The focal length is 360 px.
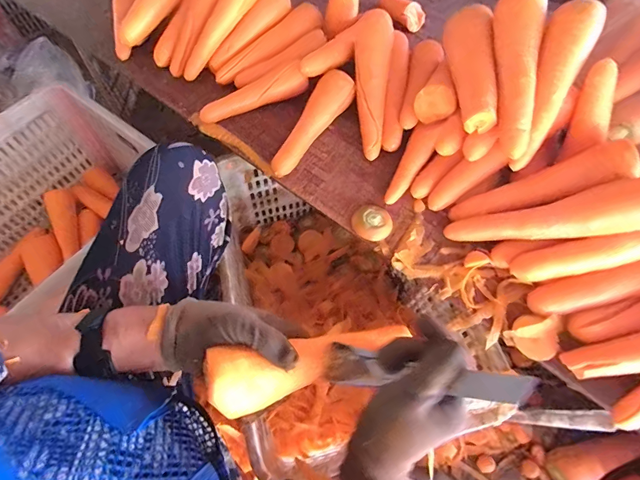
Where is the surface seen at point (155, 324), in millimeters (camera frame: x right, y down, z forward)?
(-154, 78, 323)

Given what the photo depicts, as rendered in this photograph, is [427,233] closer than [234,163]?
Yes

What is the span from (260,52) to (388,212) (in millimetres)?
339

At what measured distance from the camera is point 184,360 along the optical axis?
0.325 m

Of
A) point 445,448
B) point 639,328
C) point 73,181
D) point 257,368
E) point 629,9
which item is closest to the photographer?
point 257,368

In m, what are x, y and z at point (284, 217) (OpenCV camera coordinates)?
(-0.089, -0.056, 0.866)

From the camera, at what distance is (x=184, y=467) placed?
27.9 cm

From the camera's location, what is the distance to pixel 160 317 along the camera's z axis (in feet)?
1.077

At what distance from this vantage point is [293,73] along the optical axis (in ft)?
1.850

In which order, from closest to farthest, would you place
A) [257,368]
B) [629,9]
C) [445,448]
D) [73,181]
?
[257,368] < [629,9] < [445,448] < [73,181]

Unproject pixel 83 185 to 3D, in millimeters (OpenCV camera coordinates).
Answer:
(-592, -137, 855)

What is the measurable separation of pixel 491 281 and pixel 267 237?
50.1cm

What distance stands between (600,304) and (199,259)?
492 millimetres

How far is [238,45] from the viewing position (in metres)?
0.597

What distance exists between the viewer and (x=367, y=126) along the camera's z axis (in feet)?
1.781

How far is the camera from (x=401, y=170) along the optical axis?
53.7 cm

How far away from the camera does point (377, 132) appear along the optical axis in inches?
21.31

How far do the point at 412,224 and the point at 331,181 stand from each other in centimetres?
13.3

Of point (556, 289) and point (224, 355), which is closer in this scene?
point (224, 355)

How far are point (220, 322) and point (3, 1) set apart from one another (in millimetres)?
1275

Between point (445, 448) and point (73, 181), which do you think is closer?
point (445, 448)

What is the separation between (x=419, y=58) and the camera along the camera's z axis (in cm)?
57.5

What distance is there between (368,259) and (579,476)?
1.750 ft
